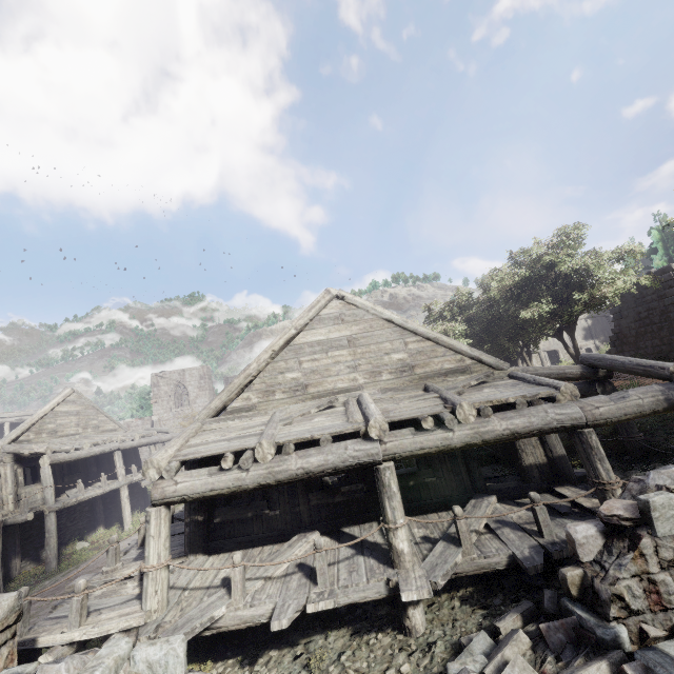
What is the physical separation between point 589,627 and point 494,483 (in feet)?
17.2

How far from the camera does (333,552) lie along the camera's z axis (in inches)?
281

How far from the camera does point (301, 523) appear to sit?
826 centimetres

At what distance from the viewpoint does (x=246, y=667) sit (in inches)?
255

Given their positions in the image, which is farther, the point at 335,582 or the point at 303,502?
the point at 303,502

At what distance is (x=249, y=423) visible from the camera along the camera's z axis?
8477 mm

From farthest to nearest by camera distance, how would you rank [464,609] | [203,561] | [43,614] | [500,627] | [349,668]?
[43,614] > [203,561] > [464,609] > [349,668] > [500,627]

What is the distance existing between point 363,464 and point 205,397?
34472 millimetres

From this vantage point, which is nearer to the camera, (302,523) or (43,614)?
(302,523)

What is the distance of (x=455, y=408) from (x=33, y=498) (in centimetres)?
2179

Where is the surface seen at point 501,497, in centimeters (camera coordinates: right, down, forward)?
(413, 402, 845)

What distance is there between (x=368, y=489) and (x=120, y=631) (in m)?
5.37

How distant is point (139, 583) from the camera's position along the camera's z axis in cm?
761

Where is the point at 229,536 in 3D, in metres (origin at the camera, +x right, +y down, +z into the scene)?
(-2.65, 4.90, 8.28)

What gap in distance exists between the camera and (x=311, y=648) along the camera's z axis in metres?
6.41

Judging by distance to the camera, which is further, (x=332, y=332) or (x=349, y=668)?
(x=332, y=332)

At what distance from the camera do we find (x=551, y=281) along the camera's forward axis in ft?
64.1

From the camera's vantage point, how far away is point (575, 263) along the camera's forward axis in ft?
58.6

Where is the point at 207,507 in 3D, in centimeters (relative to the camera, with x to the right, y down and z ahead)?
(-323, 425, 843)

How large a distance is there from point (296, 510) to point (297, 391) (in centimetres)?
296

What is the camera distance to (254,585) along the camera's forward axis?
20.7ft

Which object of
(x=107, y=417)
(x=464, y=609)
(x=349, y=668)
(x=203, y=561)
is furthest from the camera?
(x=107, y=417)

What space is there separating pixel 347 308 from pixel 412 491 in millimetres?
5125
